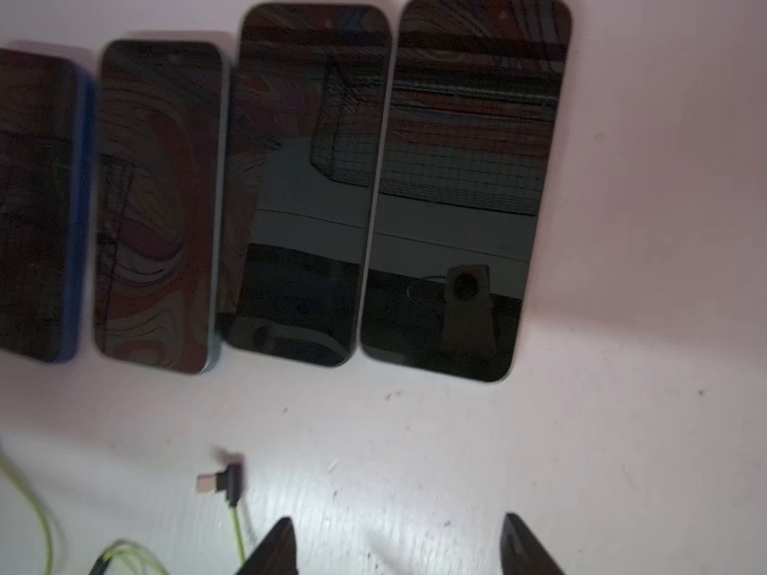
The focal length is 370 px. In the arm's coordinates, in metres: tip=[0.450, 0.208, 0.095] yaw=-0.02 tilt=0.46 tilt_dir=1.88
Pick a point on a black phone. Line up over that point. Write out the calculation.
Black phone: pixel (308, 101)
Spot straight below the gripper: (430, 435)
Gap right in the image ≈ -0.057 m
Gap up in the image ≈ 0.144 m
Image right, in the arm's axes = (cos(yaw), sin(yaw)) = (cos(-0.02), sin(-0.02)) = (1.000, -0.020)
Image up, in the arm's axes = (-sin(yaw), cos(yaw)) = (0.020, 1.000)
Move = gap right · image right + gap up · image up = -0.057 · (1.000, -0.020) + 0.144 · (0.020, 1.000) = (-0.054, 0.145) m
Goal = tip + move = (0.450, 0.208) + (-0.054, 0.145) = (0.396, 0.353) m
Length of the move = √((-0.054)² + 0.145²) = 0.155 m
Lined up already (within 0.02 m)? 0.155 ≥ 0.02, so no
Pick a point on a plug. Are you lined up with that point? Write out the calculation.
Plug: pixel (228, 481)
Spot straight below the gripper: (430, 435)
Gap right in the image ≈ -0.104 m
Gap up in the image ≈ -0.028 m
Image right, in the arm's axes = (cos(yaw), sin(yaw)) = (cos(-0.02), sin(-0.02)) = (1.000, -0.020)
Image up, in the arm's axes = (-sin(yaw), cos(yaw)) = (0.020, 1.000)
Move = gap right · image right + gap up · image up = -0.104 · (1.000, -0.020) + (-0.028) · (0.020, 1.000) = (-0.105, -0.026) m
Goal = tip + move = (0.450, 0.208) + (-0.105, -0.026) = (0.345, 0.182) m
Length of the move = √((-0.105)² + (-0.026)²) = 0.108 m
Lined up (within 0.02 m)? 0.108 ≥ 0.02, so no
